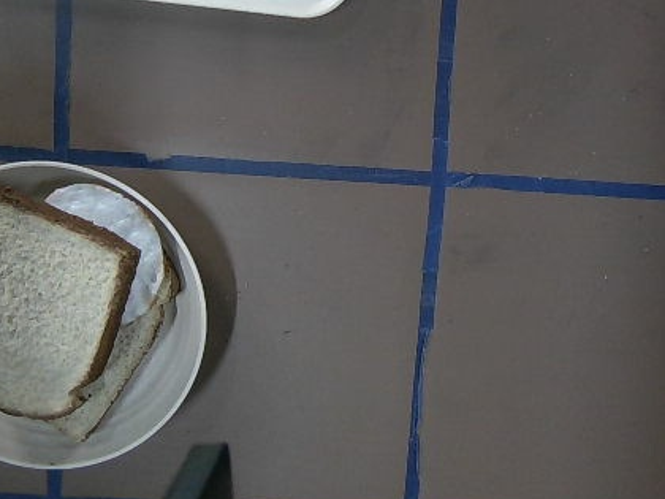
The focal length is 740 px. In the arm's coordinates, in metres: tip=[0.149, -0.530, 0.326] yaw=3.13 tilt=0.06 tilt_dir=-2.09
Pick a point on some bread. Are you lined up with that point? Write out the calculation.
Bread: at (38, 292)
Going straight down, the gripper lands at: (401, 250)
Error right in the image ≈ -0.220 m
Error up in the image ≈ -0.013 m
Image right, in the arm's axes = (cos(yaw), sin(yaw)) = (cos(3.13), sin(3.13)) = (-1.000, 0.012)
Image up, in the arm's axes = (-sin(yaw), cos(yaw)) = (-0.012, -1.000)
Move = error right × image right + error up × image up = -0.220 × (-1.000, 0.012) + (-0.013) × (-0.012, -1.000) = (0.220, 0.010) m
Goal = tip + move = (0.149, -0.530) + (0.220, 0.010) = (0.369, -0.520) m
Distance to move = √(0.220² + 0.010²) = 0.220 m
Lined up (within 0.02 m)? 0.220 ≥ 0.02, so no
